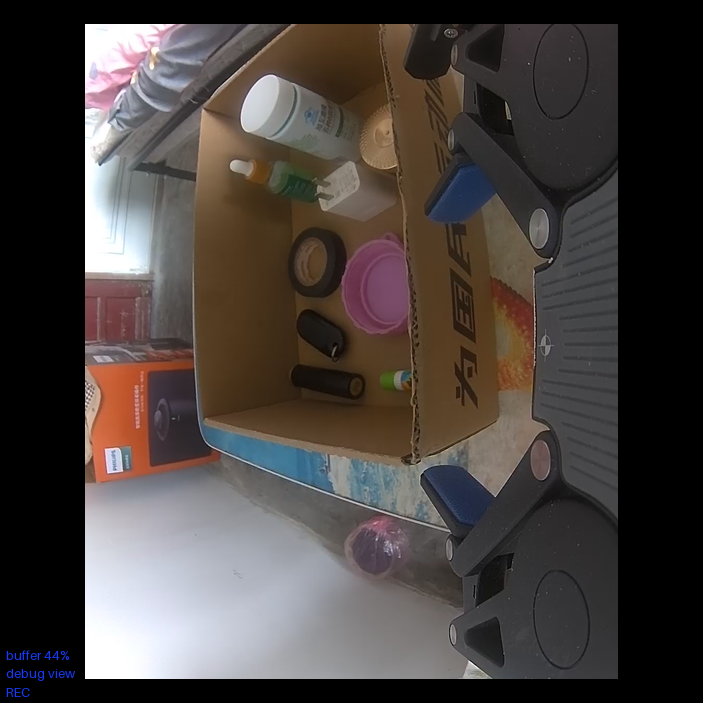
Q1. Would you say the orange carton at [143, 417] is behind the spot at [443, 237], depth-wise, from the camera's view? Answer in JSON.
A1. {"answer": true}

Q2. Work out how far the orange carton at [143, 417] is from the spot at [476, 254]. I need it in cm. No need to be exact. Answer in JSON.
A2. {"answer_cm": 124}

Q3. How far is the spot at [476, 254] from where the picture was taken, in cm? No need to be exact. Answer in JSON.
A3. {"answer_cm": 23}

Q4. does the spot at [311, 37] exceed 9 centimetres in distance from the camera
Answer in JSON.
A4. {"answer": true}

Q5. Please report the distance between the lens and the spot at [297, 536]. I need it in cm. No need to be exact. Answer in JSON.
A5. {"answer_cm": 108}

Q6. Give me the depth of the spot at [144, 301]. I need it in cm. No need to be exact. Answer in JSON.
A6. {"answer_cm": 182}

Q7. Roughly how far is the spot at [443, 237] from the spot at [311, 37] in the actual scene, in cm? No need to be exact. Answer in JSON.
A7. {"answer_cm": 19}

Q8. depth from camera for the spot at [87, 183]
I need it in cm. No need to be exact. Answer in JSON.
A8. {"answer_cm": 150}

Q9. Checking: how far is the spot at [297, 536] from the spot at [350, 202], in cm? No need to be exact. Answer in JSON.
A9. {"answer_cm": 106}

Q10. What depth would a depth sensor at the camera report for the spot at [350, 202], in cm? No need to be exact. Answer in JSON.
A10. {"answer_cm": 28}

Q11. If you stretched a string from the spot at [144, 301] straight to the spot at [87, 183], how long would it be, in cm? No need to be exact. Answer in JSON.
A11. {"answer_cm": 70}

